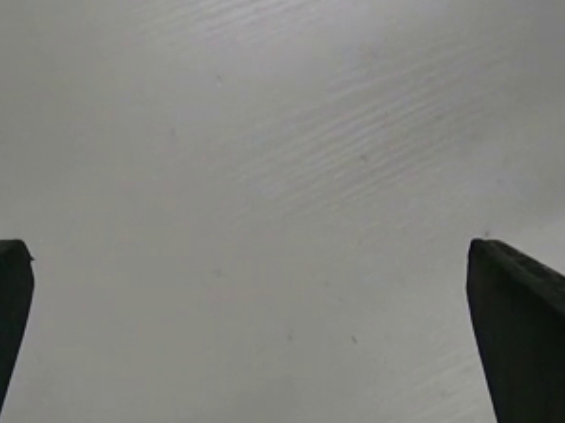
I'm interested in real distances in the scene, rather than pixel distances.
- line length the spot at column 150, row 342 to the spot at column 431, row 176: 6 inches
- the spot at column 431, row 176 camera range: 14 inches
- the spot at column 167, row 299 depth estimate: 14 inches
- the spot at column 303, row 259 depth from viewpoint: 14 inches
- the spot at column 150, row 342 depth from viewpoint: 14 inches
- the spot at column 99, row 372 depth estimate: 13 inches
- depth to the spot at column 84, row 253: 13 inches
